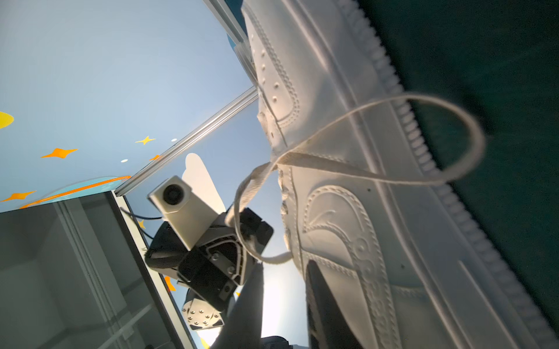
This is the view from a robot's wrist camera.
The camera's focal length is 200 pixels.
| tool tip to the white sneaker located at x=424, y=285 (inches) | 3 |
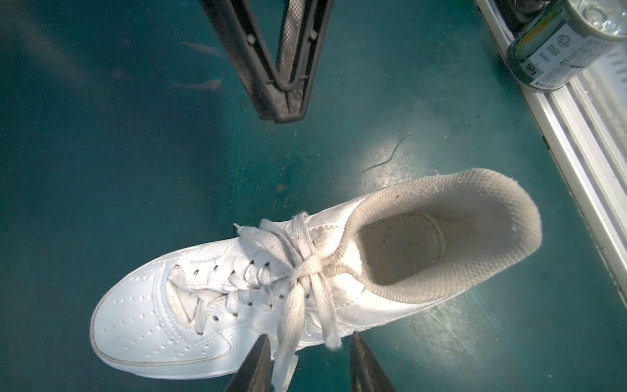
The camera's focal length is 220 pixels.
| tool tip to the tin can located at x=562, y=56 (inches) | 13 |
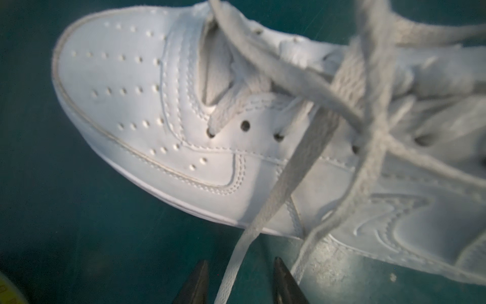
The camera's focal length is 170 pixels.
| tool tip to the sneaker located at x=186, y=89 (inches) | 3 |
